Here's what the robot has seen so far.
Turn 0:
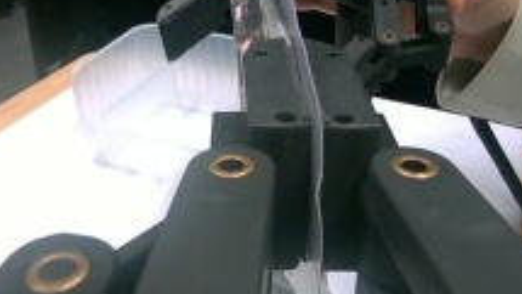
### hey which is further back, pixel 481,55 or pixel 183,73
Probably pixel 183,73.

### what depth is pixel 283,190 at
Around 0.09 meters.

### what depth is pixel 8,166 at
0.51 meters, roughly.

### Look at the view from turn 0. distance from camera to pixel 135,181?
Maybe 0.49 meters.

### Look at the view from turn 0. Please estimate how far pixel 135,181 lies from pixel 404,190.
~0.44 meters

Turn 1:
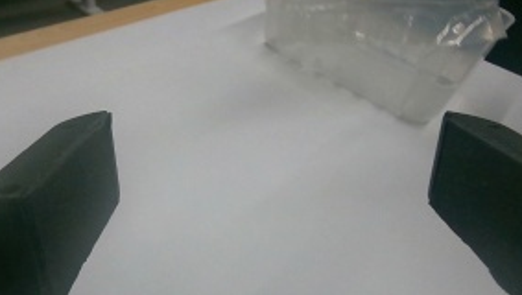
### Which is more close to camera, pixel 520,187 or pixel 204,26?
Pixel 520,187.

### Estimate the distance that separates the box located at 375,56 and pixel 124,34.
Just about 0.27 meters.

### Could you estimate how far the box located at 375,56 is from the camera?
0.40 meters or so.

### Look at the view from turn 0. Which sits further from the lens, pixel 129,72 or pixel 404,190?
The farther one is pixel 129,72.

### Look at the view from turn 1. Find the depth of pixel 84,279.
Roughly 0.23 meters from the viewpoint.

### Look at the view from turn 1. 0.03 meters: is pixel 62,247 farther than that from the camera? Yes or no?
Yes.

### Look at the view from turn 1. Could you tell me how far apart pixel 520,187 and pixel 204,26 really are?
Straight line: 0.46 meters.

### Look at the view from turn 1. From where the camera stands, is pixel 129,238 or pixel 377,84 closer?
The closer one is pixel 129,238.

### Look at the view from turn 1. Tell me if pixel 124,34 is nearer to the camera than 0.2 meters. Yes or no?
No.

